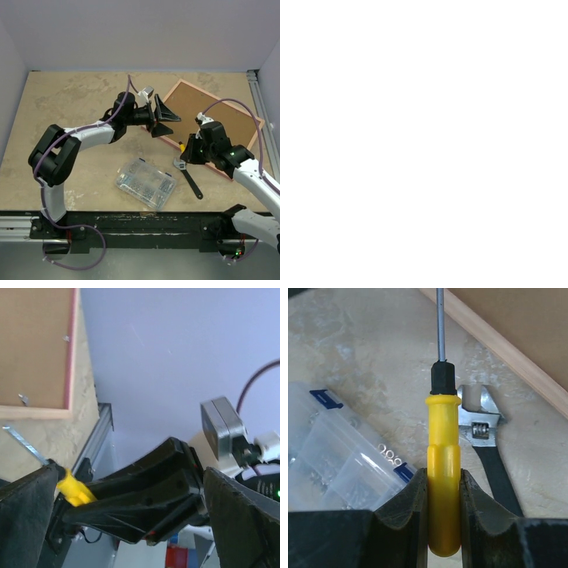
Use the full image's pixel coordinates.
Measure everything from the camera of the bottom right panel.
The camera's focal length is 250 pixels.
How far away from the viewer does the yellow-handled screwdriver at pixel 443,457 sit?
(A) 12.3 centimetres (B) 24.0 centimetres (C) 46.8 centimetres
A
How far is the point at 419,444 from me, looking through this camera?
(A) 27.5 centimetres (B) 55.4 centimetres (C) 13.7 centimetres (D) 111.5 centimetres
A
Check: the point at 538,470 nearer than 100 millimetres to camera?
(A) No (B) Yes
A
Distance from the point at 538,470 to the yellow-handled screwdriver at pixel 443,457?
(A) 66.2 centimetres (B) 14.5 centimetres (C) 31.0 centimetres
B
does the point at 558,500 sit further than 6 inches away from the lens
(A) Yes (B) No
A
